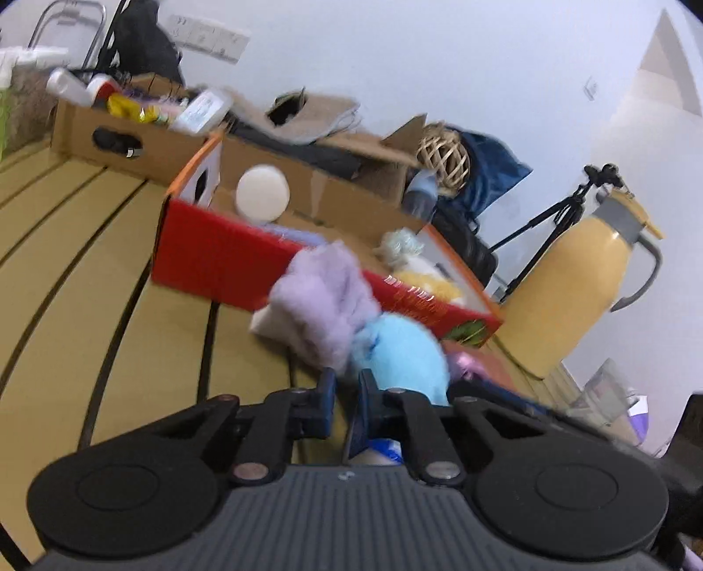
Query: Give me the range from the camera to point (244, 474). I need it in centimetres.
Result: I'd estimate 5.7 cm.
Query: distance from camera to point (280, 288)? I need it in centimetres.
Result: Depth: 17.7 cm.
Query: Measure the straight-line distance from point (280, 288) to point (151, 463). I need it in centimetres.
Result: Estimated: 12.9 cm.
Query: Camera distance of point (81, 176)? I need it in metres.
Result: Its depth is about 0.250 m.
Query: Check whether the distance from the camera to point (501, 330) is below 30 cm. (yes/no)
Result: no
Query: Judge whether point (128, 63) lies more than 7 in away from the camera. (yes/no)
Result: yes
